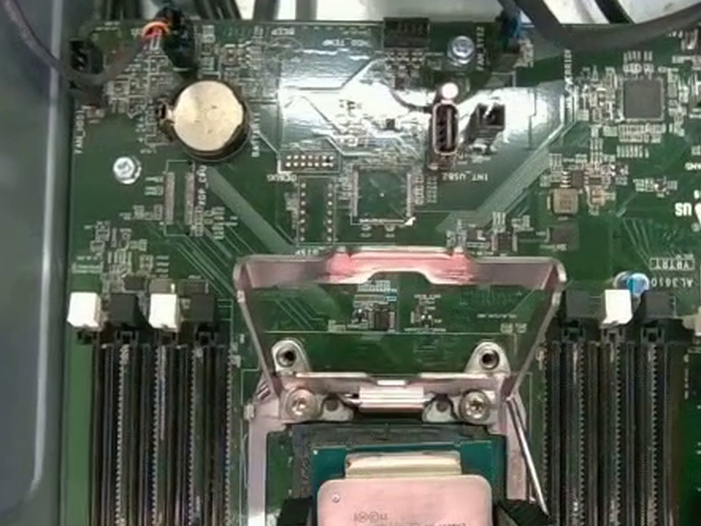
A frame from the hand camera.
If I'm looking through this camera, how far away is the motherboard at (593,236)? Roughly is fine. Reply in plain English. The motherboard at (593,236) has a depth from the camera of 17 cm.
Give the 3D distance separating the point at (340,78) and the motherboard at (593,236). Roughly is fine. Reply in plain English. The distance separating the point at (340,78) and the motherboard at (593,236) is roughly 8 cm.
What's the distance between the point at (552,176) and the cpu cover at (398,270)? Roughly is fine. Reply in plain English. The Euclidean distance from the point at (552,176) to the cpu cover at (398,270) measures 5 cm.
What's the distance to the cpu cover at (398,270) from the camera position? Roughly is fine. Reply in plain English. The cpu cover at (398,270) lies at roughly 18 cm from the camera.
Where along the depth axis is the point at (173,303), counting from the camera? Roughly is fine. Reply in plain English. Looking through the camera, the point at (173,303) is about 16 cm away.
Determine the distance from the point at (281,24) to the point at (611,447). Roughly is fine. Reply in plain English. distance from the point at (281,24) to the point at (611,447) is roughly 15 cm
